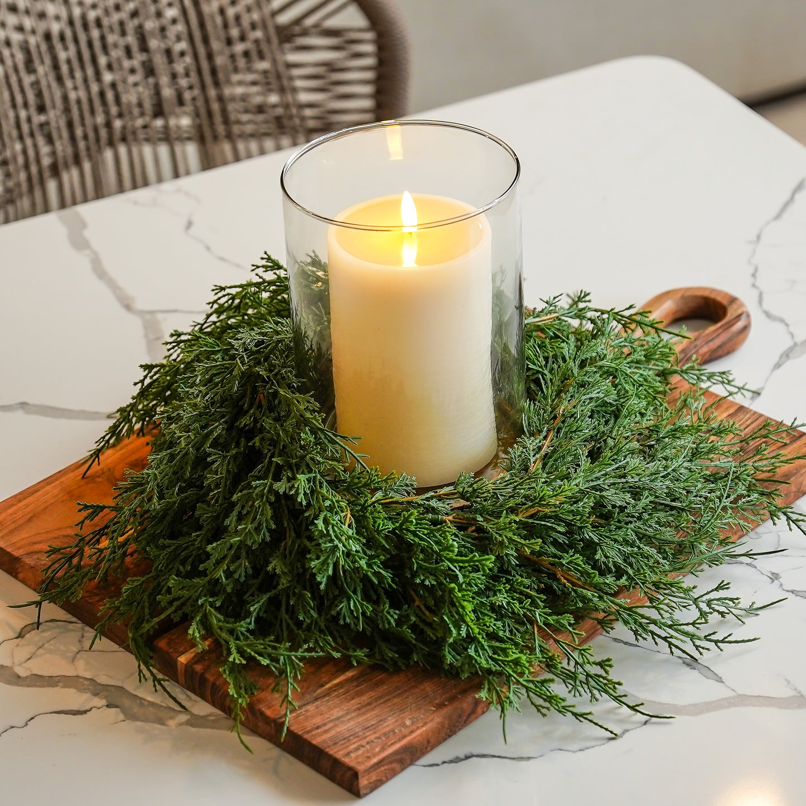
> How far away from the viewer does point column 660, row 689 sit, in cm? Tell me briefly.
94.0 cm or so.
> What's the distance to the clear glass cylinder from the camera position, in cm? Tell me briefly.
Looks like 93.7 cm.
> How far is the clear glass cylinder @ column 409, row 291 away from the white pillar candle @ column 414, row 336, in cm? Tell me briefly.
3.0 cm or so.
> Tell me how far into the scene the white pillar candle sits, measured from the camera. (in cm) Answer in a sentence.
I'd say 95.2 cm.
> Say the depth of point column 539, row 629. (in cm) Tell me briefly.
Roughly 94.3 cm from the viewpoint.
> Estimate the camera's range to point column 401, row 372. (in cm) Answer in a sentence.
The depth is 96.4 cm.
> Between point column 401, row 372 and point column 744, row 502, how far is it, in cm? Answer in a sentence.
They're about 24.0 cm apart.
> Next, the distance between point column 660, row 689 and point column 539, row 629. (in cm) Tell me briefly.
Best guess: 8.0 cm.
